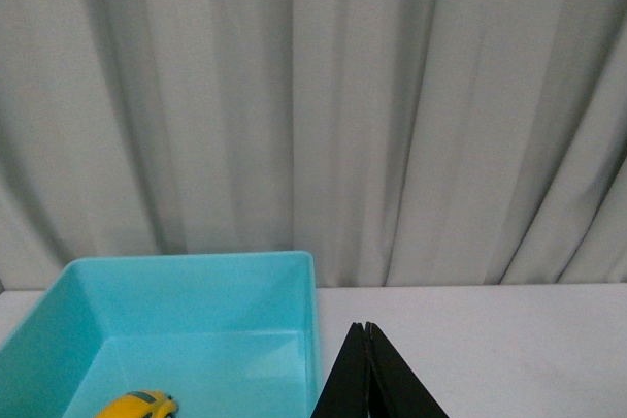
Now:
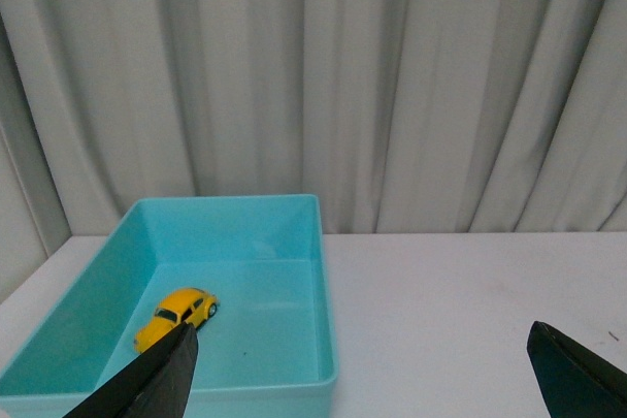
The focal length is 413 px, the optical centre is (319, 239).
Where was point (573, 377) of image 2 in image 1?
on the gripper
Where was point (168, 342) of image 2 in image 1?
on the gripper
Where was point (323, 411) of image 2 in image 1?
out of view
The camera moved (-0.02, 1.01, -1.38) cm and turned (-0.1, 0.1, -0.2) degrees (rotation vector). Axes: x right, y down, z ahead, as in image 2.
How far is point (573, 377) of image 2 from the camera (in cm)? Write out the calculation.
Same point in image 1: it moves with the camera, so can't triangulate
Depth by eye ≈ 8.4 cm
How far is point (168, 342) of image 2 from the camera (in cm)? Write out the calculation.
Same point in image 1: it moves with the camera, so can't triangulate
Depth by eye ≈ 8.9 cm
